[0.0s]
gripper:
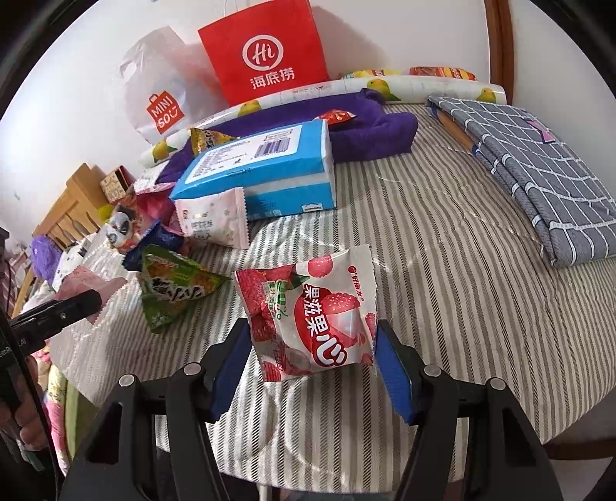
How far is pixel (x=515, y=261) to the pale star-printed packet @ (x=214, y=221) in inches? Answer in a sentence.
The distance of pixel (x=515, y=261) from the pale star-printed packet @ (x=214, y=221) is about 9.9 in.
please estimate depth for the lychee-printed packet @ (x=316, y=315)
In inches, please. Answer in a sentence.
The distance from the camera to the lychee-printed packet @ (x=316, y=315) is 4.4 in.
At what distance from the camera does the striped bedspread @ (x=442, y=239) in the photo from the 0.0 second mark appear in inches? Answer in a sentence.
The distance from the camera to the striped bedspread @ (x=442, y=239) in the photo from the 0.0 second mark is 6.4 in.
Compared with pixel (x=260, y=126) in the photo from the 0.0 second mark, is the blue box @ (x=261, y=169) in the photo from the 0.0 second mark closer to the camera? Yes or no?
Yes
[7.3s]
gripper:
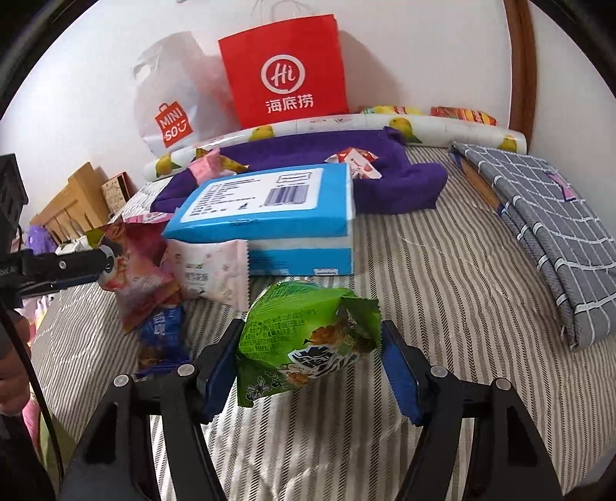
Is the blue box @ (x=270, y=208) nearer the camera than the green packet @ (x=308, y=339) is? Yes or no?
No
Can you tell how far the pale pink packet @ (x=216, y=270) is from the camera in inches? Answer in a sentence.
The distance between the lens and the pale pink packet @ (x=216, y=270) is 6.4 in.
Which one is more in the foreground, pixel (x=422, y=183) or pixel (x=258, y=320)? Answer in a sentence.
Of pixel (x=422, y=183) and pixel (x=258, y=320), the camera is closer to pixel (x=258, y=320).
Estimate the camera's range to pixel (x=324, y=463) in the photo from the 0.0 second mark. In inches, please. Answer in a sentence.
The range from the camera to pixel (x=324, y=463) in the photo from the 0.0 second mark is 3.7 in.
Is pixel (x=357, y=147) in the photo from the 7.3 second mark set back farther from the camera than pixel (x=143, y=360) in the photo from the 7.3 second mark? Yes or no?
Yes
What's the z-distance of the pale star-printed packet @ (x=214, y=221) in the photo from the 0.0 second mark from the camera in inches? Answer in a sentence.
From where the picture was taken, the pale star-printed packet @ (x=214, y=221) in the photo from the 0.0 second mark is about 7.5 in away.
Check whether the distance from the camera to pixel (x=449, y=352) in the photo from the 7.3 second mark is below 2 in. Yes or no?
No
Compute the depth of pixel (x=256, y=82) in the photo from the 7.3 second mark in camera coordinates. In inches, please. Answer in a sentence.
Measured from the camera, pixel (x=256, y=82) in the photo from the 7.3 second mark is 14.0 in away.
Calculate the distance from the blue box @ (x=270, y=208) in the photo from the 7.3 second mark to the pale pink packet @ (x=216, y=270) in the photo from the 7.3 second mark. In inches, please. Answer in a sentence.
The distance from the blue box @ (x=270, y=208) in the photo from the 7.3 second mark to the pale pink packet @ (x=216, y=270) in the photo from the 7.3 second mark is 2.3 in.
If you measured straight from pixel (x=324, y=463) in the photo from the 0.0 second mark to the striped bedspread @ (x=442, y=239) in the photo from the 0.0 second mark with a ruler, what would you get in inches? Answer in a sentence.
Measured in 3D, the distance from pixel (x=324, y=463) in the photo from the 0.0 second mark to the striped bedspread @ (x=442, y=239) in the photo from the 0.0 second mark is 6.7 in.
